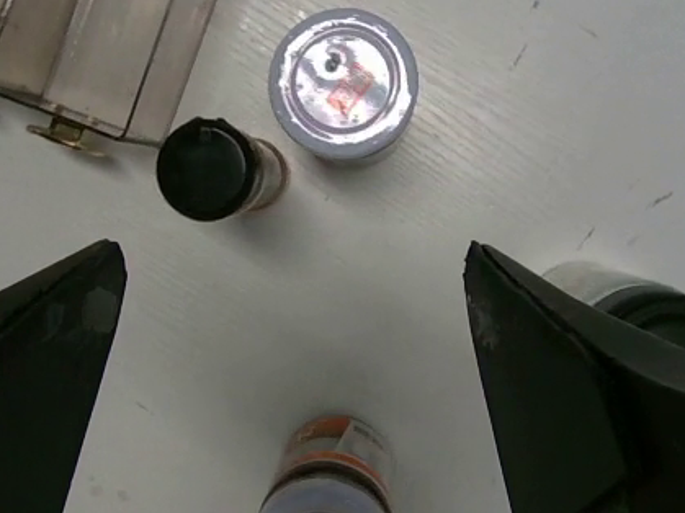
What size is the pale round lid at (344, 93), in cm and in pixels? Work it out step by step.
Real size ~ 6.2 cm
Opposite edges: (344, 8), (344, 159)
Size in pixels = 159 - 8 = 151 px
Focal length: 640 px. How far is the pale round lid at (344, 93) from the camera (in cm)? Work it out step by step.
Depth = focal length * real size / size in pixels = 640 * 6.2 / 151 = 26.3 cm
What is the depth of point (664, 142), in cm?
33.9
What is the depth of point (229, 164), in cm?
25.4
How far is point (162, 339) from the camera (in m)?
0.362
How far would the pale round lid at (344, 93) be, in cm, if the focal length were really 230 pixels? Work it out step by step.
Depth = focal length * real size / size in pixels = 230 * 6.2 / 151 = 9.4 cm
